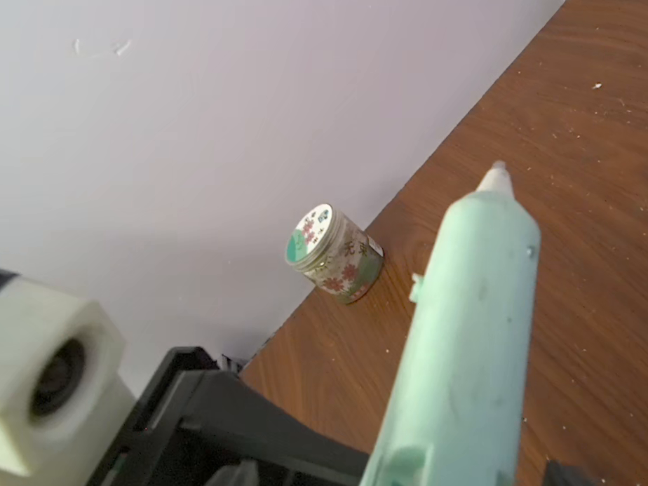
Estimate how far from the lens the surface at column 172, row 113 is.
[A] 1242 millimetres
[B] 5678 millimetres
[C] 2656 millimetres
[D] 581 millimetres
D
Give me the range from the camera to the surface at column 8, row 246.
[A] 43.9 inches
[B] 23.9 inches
B
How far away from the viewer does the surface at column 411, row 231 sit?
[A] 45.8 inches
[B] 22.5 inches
B
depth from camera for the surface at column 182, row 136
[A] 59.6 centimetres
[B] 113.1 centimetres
A
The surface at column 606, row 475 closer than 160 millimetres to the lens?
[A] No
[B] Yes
A
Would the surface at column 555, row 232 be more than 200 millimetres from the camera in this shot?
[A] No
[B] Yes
B
